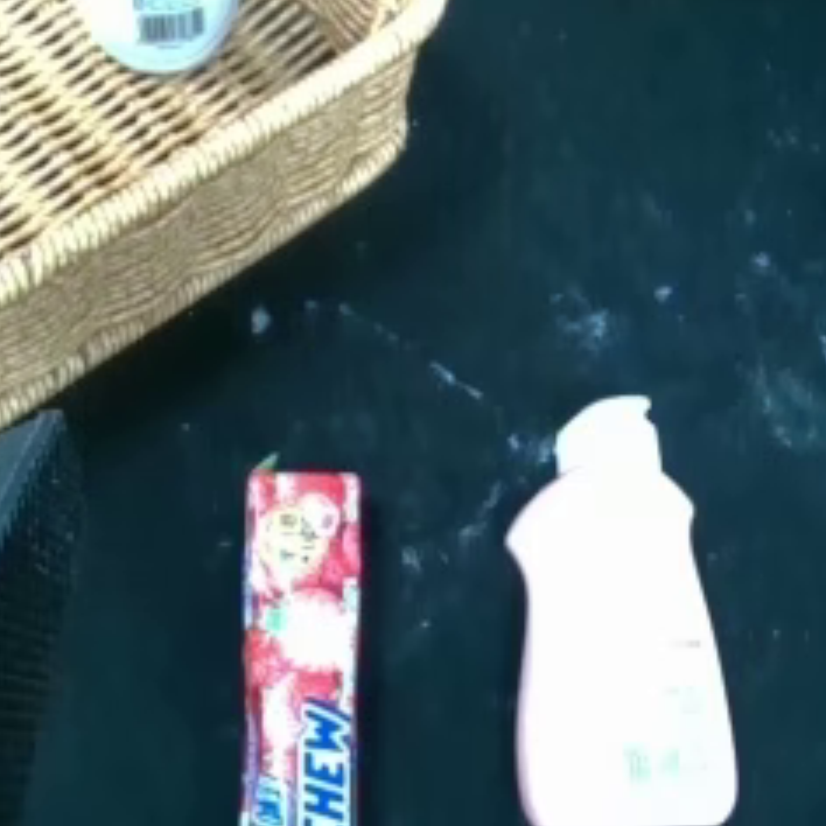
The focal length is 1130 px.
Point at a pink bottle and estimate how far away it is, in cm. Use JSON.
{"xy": [621, 677], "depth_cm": 28.3}
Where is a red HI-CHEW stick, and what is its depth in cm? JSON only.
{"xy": [299, 733], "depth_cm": 27.7}
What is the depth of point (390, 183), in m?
0.352
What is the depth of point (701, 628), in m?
0.292
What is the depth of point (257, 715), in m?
0.279
